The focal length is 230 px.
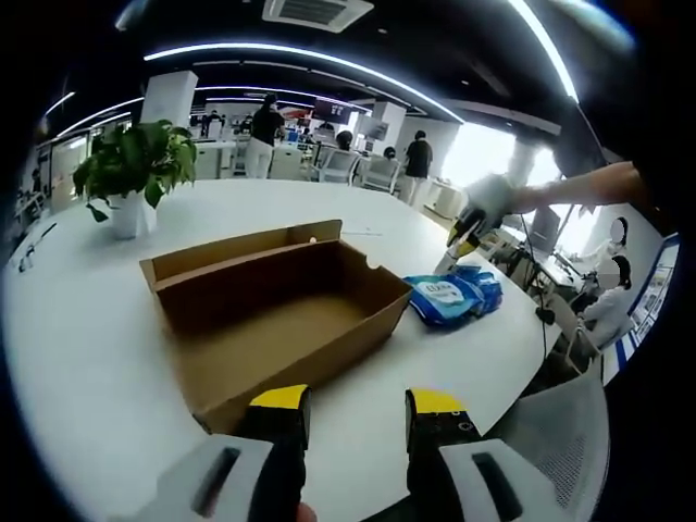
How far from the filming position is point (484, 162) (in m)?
3.564

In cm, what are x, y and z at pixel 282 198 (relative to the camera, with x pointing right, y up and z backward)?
(-26.9, 29.5, -74.5)

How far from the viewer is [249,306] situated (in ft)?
1.002

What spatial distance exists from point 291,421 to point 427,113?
5.980m

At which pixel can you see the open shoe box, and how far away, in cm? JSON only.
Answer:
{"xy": [272, 315], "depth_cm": 31.7}

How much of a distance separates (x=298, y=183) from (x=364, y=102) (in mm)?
5570

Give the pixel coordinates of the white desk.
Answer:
(65, 326)

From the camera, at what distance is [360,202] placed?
922 mm

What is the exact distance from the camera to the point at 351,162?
8.328ft

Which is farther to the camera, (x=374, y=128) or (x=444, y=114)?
(x=444, y=114)

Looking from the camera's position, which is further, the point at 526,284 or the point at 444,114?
the point at 444,114

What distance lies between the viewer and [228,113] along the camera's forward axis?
3.494 meters

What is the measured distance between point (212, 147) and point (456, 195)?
13.101ft

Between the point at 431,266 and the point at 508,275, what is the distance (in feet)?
2.280

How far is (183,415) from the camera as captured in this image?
16.1 centimetres

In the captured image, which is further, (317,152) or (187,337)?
(317,152)

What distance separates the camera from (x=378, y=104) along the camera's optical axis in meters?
4.388

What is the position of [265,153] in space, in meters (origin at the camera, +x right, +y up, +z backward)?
(-1.080, 1.495, -2.227)

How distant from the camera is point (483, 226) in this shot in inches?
16.27
